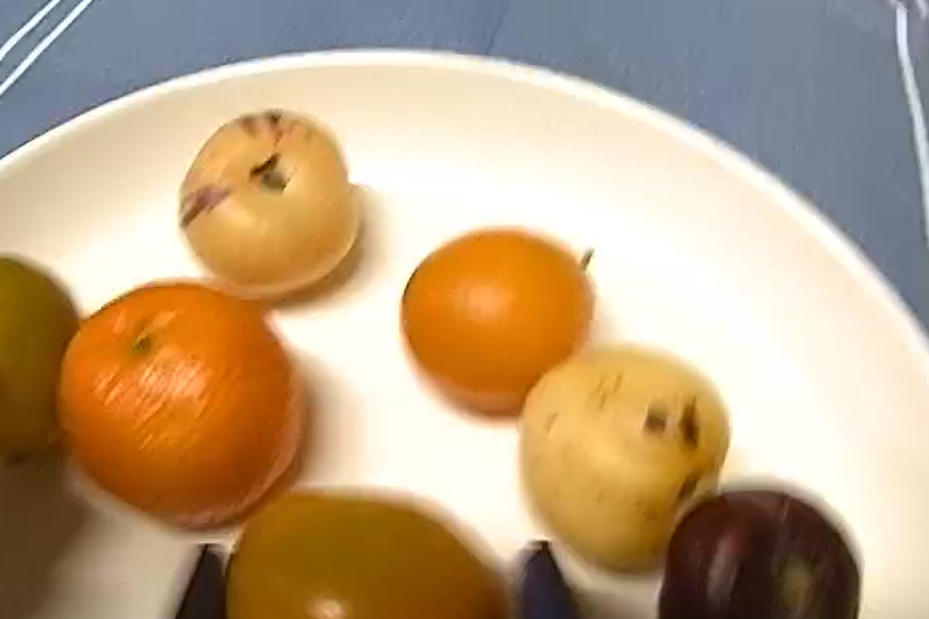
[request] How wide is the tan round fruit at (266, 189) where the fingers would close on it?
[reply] Somewhere near 37mm.
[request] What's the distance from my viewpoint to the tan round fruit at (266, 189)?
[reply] Roughly 167mm.
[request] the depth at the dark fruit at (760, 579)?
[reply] Roughly 116mm from the viewpoint.
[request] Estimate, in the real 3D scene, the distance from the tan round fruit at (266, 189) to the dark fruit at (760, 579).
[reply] Just about 121mm.
